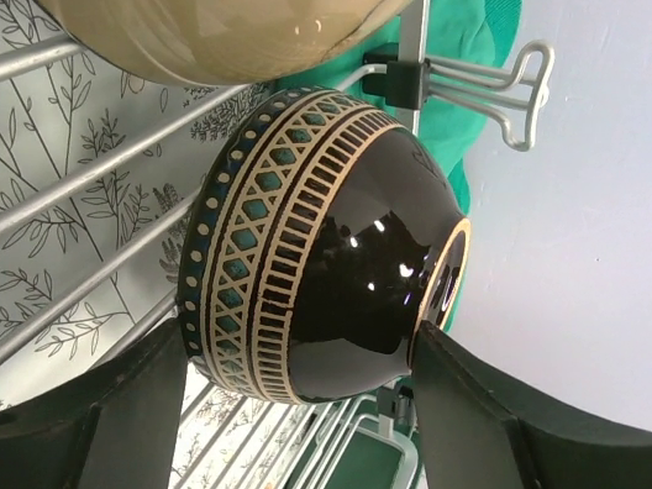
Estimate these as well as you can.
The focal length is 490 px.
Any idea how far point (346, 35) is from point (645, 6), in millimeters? 341
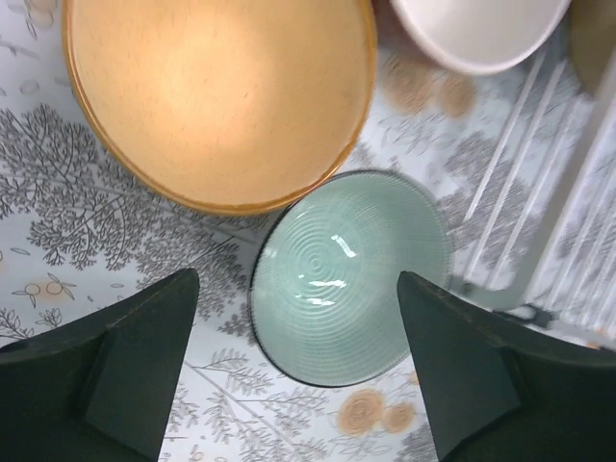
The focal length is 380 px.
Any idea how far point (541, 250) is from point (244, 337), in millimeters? 168
